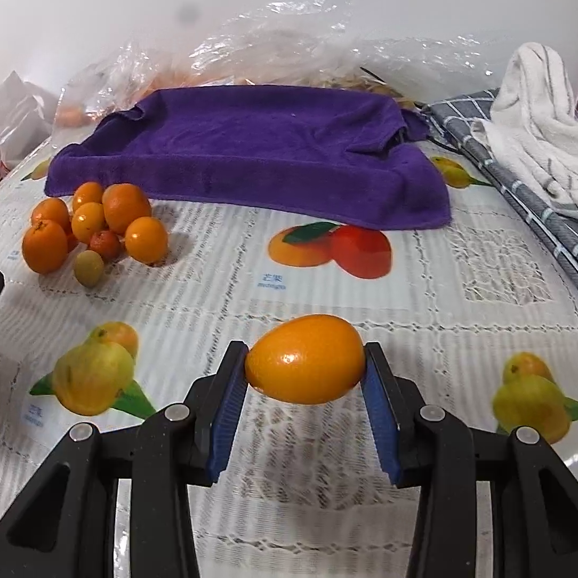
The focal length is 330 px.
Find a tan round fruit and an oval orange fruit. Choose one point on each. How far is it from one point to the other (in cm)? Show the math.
Tan round fruit: pixel (88, 269), depth ≈ 18.4 cm
Oval orange fruit: pixel (307, 360), depth ≈ 9.8 cm
Gap across the image ≈ 14.7 cm
Depth gap = 18.4 − 9.8 = 8.6 cm
Distance = √(gap across the image² + depth gap²) = √(14.7² + 8.6²) = 17.0 cm
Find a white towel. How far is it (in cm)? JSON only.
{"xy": [562, 155], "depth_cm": 22.1}
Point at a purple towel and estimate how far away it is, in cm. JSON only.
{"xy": [311, 151], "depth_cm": 30.7}
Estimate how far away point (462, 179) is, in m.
0.297
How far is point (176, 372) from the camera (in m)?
0.156
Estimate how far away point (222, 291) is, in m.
0.195
